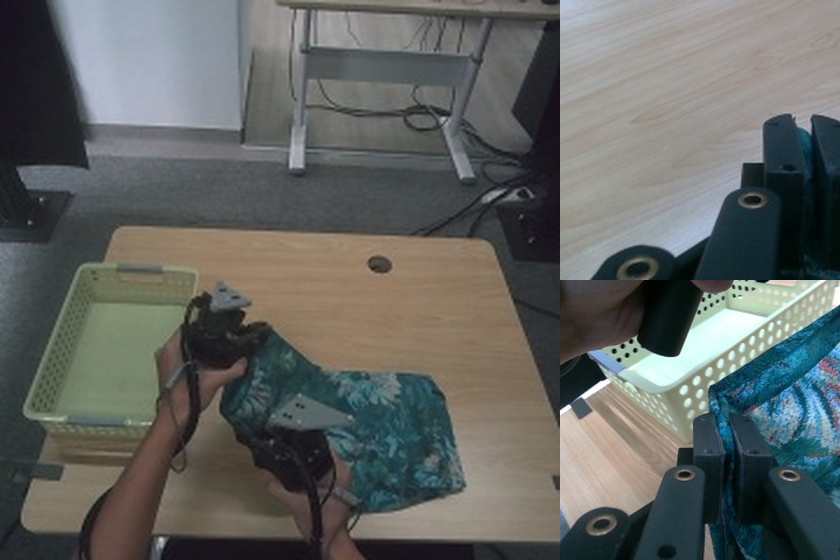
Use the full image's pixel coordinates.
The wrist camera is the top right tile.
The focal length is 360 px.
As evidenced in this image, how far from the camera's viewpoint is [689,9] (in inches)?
15.51

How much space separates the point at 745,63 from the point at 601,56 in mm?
133

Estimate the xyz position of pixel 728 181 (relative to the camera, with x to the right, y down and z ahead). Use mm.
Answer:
(22, 32, 272)

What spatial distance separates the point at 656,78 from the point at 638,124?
5.3 cm

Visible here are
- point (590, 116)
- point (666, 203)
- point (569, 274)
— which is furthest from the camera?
point (590, 116)

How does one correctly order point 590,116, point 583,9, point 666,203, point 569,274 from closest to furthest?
point 569,274 < point 666,203 < point 590,116 < point 583,9

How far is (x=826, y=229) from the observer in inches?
3.12

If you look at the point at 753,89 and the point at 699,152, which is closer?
the point at 699,152

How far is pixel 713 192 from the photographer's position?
268 mm

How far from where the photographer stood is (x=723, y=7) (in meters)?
0.397

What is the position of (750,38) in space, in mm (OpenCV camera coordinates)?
(52, -105, 365)

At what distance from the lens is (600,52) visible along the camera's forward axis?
35.7 cm

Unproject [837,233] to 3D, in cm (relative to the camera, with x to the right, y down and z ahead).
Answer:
(3.1, 2.1, 7.8)

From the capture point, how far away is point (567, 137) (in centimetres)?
30.1

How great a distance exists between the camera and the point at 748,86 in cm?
32.7

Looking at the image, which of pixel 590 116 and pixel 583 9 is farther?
pixel 583 9

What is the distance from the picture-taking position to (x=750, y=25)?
37.8cm

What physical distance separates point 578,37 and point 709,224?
23.1 cm

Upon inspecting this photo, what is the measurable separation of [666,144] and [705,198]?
5.7cm

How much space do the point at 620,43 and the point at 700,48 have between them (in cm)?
7.7

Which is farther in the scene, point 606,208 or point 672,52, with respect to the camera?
point 672,52

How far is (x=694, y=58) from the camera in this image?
350 mm

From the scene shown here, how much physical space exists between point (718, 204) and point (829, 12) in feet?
0.887
